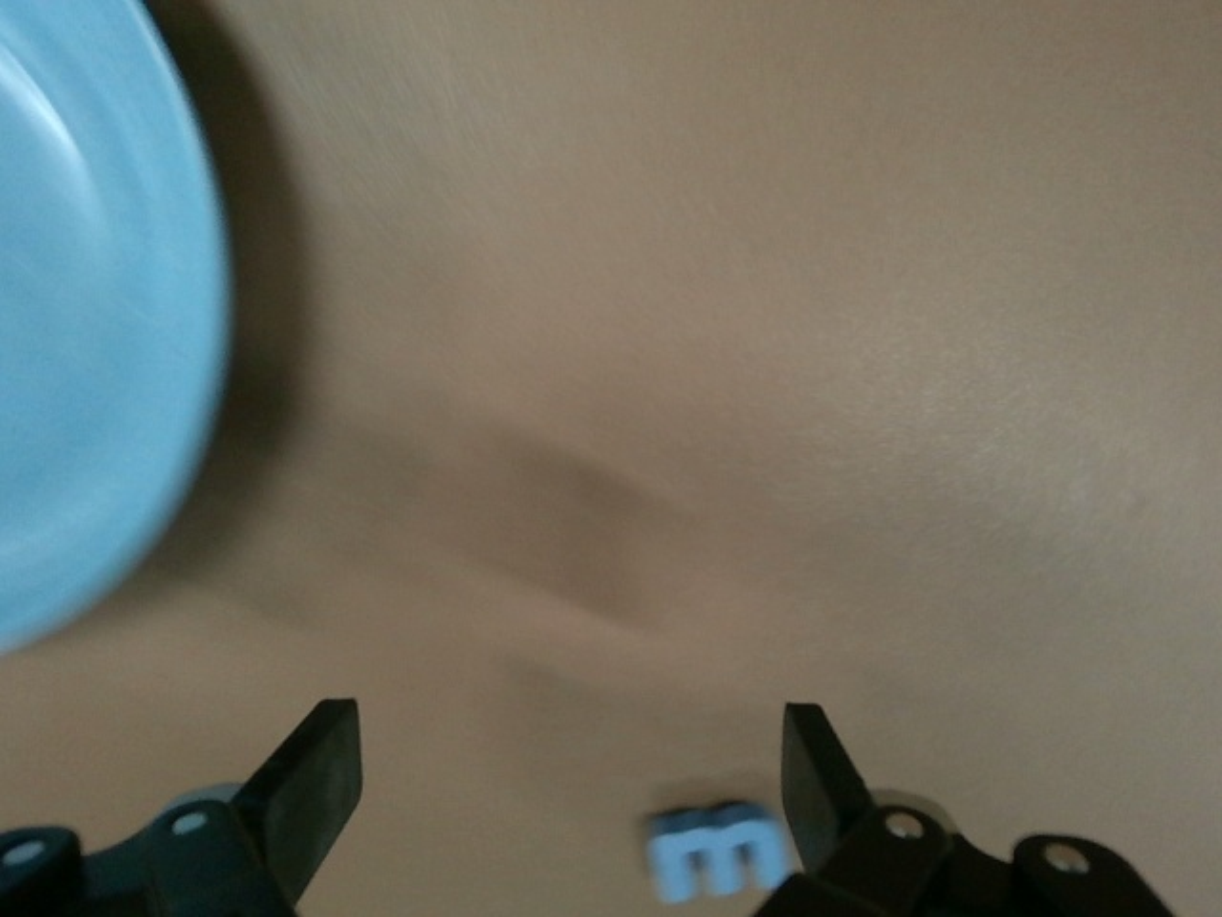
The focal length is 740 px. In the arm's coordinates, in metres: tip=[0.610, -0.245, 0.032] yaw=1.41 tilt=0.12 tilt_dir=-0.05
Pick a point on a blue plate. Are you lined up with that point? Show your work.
Blue plate: pixel (111, 239)
Where the gripper would land: (577, 666)
Gap right in the picture ≈ -0.099 m
Gap up in the picture ≈ 0.114 m
Picture right, in the arm's axes = (cos(yaw), sin(yaw)) = (cos(1.41), sin(1.41)) = (0.160, 0.987)
Picture up, in the arm's axes = (-sin(yaw), cos(yaw)) = (-0.987, 0.160)
Move = gap right * picture right + gap up * picture up = -0.099 * (0.160, 0.987) + 0.114 * (-0.987, 0.160) = (-0.128, -0.079) m
New position = tip + move = (0.610, -0.245) + (-0.128, -0.079) = (0.482, -0.324) m
Distance to move = sqrt((-0.128)^2 + (-0.079)^2) = 0.150 m
Lined up (within 0.02 m)? 0.150 >= 0.02, so no
